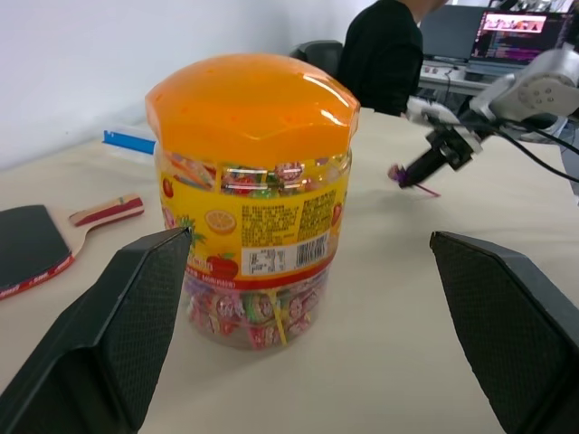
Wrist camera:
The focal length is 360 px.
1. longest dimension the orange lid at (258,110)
120 millimetres.
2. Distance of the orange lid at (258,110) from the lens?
181 millimetres.
